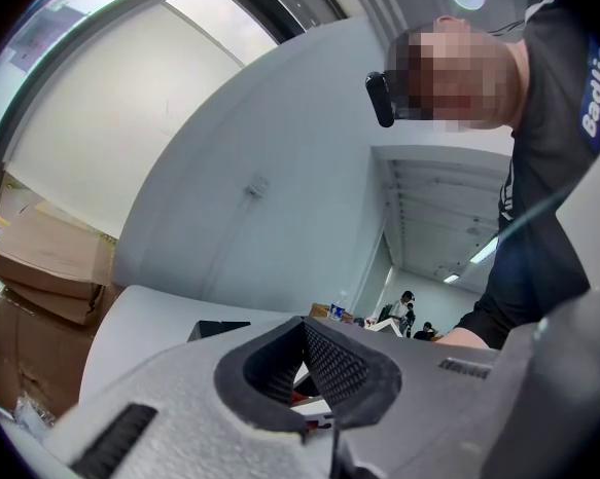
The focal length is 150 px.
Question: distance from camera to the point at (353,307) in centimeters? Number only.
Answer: 200.5

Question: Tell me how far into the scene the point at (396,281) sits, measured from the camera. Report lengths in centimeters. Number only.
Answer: 412.3

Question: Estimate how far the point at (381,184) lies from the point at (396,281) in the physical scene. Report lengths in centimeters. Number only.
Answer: 357.0

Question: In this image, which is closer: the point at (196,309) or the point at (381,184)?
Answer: point at (196,309)

